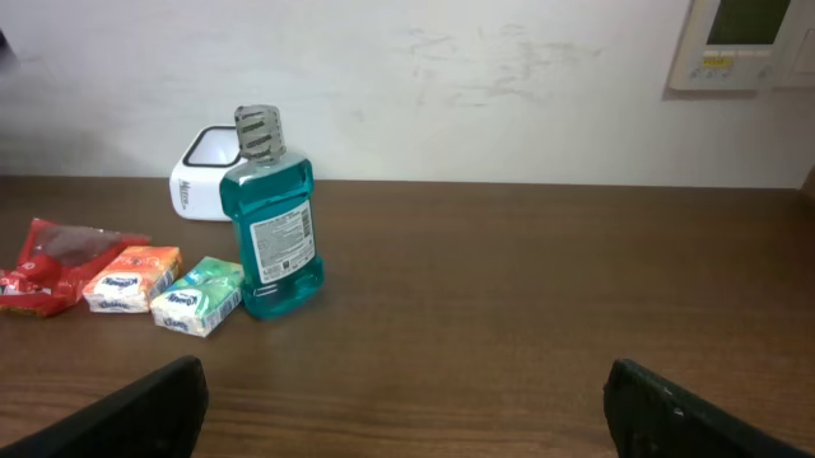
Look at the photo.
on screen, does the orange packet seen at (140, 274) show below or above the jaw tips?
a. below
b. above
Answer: b. above
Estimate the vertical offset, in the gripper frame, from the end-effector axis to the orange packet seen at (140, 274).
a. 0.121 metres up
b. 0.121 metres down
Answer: b. 0.121 metres down
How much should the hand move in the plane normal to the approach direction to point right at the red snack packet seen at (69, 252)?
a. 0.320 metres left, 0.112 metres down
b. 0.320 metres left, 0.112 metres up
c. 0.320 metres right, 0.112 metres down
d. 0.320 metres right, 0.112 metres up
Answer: a. 0.320 metres left, 0.112 metres down
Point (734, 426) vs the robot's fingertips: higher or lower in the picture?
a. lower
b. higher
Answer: a. lower
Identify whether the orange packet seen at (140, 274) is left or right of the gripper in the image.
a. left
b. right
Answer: a. left
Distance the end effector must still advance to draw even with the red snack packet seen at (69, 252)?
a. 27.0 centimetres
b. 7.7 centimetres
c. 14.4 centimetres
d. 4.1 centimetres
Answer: a. 27.0 centimetres
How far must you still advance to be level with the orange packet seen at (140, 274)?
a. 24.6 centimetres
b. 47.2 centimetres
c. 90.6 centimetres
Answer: a. 24.6 centimetres
